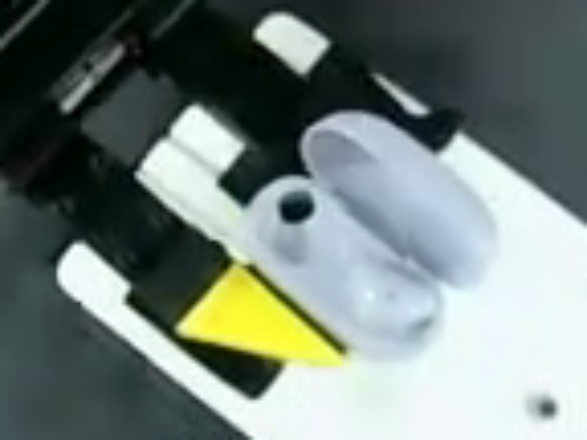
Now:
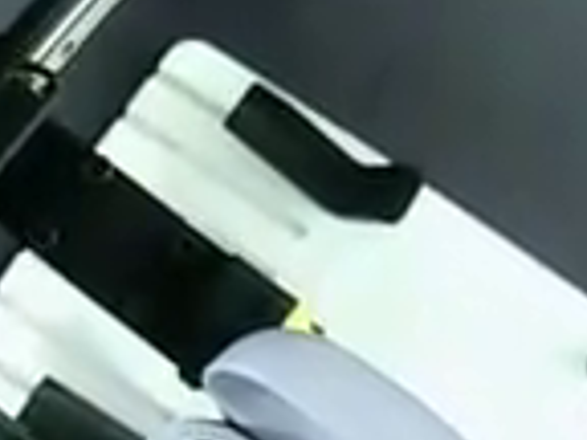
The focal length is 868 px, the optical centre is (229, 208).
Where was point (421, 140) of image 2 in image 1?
[462, 100]
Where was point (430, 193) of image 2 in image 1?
[465, 139]
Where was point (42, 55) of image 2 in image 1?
out of view
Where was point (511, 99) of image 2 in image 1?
[540, 74]
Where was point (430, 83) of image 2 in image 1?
[473, 57]
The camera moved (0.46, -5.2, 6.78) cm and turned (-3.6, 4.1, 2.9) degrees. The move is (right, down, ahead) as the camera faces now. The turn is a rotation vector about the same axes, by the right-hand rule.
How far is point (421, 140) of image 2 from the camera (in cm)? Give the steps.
Match in image 1: (462, 100)
Lens distortion: too large to triangulate
Estimated depth: about 32.1 cm
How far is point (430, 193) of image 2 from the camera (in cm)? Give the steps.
Match in image 1: (465, 139)
Lens distortion: too large to triangulate
Estimated depth: about 30.9 cm
